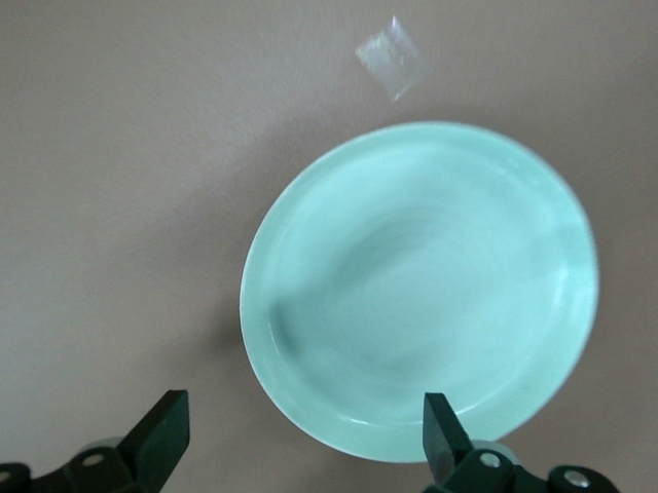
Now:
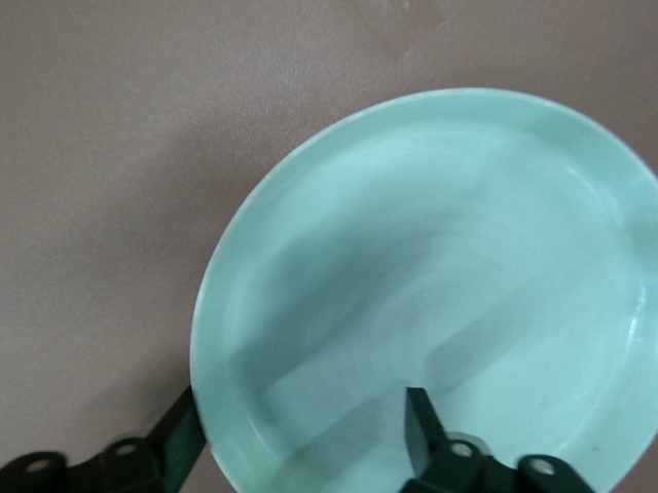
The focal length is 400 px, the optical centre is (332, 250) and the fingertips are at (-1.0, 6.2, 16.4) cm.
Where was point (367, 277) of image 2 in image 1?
[364, 249]
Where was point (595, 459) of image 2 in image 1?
[525, 395]
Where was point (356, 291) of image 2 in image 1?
[354, 256]
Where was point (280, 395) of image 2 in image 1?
[300, 332]
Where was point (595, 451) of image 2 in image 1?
[526, 389]
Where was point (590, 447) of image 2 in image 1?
[523, 386]
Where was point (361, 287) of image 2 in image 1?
[357, 253]
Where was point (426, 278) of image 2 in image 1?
[407, 253]
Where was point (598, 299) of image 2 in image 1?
[529, 274]
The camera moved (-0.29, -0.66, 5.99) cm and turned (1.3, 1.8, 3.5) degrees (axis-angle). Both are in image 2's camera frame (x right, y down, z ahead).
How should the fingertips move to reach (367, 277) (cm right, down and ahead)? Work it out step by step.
Same point in image 1: (364, 249)
Lens distortion: small
With the camera's turn undone = (364, 249) rotated by (-1.3, -1.8, -3.5) degrees = (352, 256)
Shift in y = 256 - 277 = -21 px
Pixels from centre = 256 - 250 = 6 px
Depth = (focal length * move down - pixels from centre * move ahead) / shift = (400 * (-0.66) - 6 * 5.99) / (-21) = (-264 - 35.94) / (-21) = -299.94 / (-21) = 14.3 cm
Right of the camera = (x - centre x) * depth / focal length = (367 - 332) * 14.3 / 400 = 1.3 cm
Down from the camera = (y - centre y) * depth / focal length = (277 - 250) * 14.3 / 400 = 1.0 cm
From the fingertips = (right, down, depth) - fingertips = (1.3, 1.0, 14.3) - (-1.0, 6.2, 16.4) = (2.3, -5.2, -2.1) cm
Between the fingers? no
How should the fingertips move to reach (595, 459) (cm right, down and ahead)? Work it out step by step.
Same point in image 1: (525, 395)
Lens distortion: small
With the camera's turn undone = (525, 395) rotated by (-1.3, -1.8, -3.5) degrees = (520, 391)
Shift in x = 520 - 595 = -75 px
Pixels from centre = 520 - 332 = 188 px
Depth = (focal length * move right - pixels from centre * move ahead) / shift = (400 * (-0.29) - 188 * 5.99) / (-75) = (-116 - 1126.12) / (-75) = -1242.12 / (-75) = 16.6 cm
Right of the camera = (x - centre x) * depth / focal length = (595 - 332) * 16.6 / 400 = 10.9 cm
Down from the camera = (y - centre y) * depth / focal length = (459 - 250) * 16.6 / 400 = 8.7 cm
From the fingertips = (right, down, depth) - fingertips = (10.9, 8.7, 16.6) - (-1.0, 6.2, 16.4) = (11.9, 2.5, 0.2) cm
Between the fingers? no
